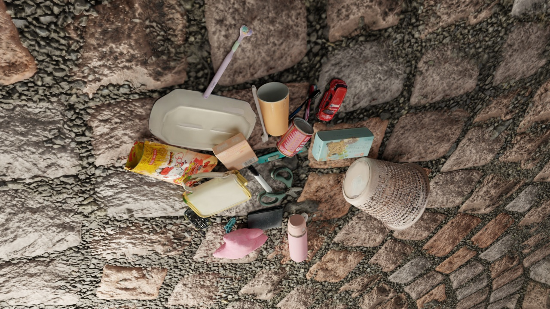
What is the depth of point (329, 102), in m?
1.02
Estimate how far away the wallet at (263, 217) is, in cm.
128.1
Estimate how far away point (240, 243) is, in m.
1.23
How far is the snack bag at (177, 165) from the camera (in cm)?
99.2
